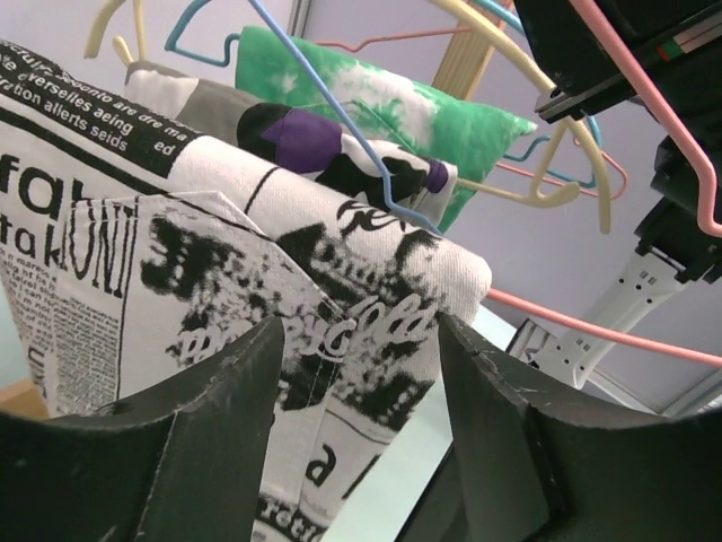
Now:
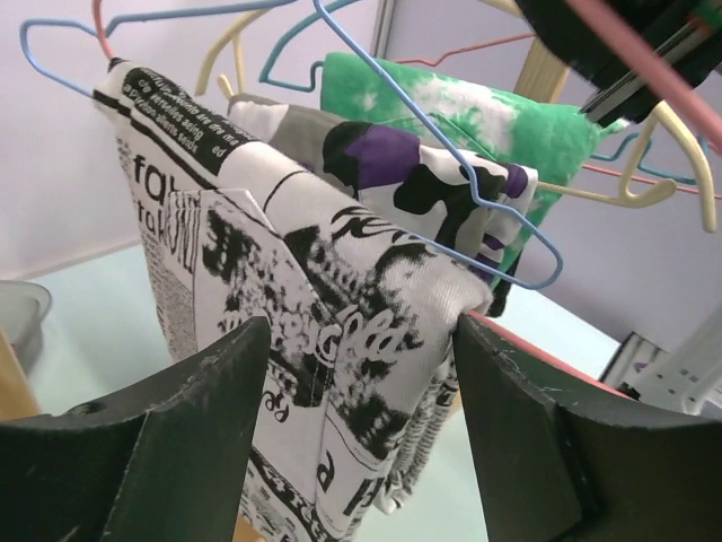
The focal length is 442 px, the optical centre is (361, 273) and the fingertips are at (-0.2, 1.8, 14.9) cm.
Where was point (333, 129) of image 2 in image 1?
[248, 110]
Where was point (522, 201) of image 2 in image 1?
[443, 196]
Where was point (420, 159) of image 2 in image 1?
[341, 148]
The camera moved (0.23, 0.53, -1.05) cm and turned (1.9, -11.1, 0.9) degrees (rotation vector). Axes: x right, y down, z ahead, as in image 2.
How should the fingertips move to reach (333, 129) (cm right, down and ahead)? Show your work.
Match in image 1: (248, 110)
Lens distortion: small
Corrected for the turn = (248, 110) rotated by (-1.9, 11.1, -0.9) degrees = (334, 132)
Shift in y = 132 − 129 = 3 px, too small to triangulate
Depth by eye ≈ 33.5 cm
Right of the camera = (x − centre x) × depth / focal length = (333 − 361) × 33.5 / 442 = -2.1 cm
Down from the camera = (y − centre y) × depth / focal length = (129 − 273) × 33.5 / 442 = -10.9 cm
From the fingertips = (right, down, depth) − fingertips = (-2.1, -10.9, 33.5) − (-0.2, 1.8, 14.9) = (-1.9, -12.7, 18.6) cm
Is that point where the fingertips would close? no
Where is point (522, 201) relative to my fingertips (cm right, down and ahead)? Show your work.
Match in image 1: (443, 196)
Lens distortion: small, but the point shifts too little to triangulate reliably
Depth by eye ≈ 28.6 cm
Right of the camera = (x − centre x) × depth / focal length = (522 − 361) × 28.6 / 442 = 10.4 cm
Down from the camera = (y − centre y) × depth / focal length = (201 − 273) × 28.6 / 442 = -4.7 cm
From the fingertips = (right, down, depth) − fingertips = (10.4, -4.7, 28.6) − (-0.2, 1.8, 14.9) = (10.6, -6.5, 13.7) cm
Is that point where the fingertips would close? no
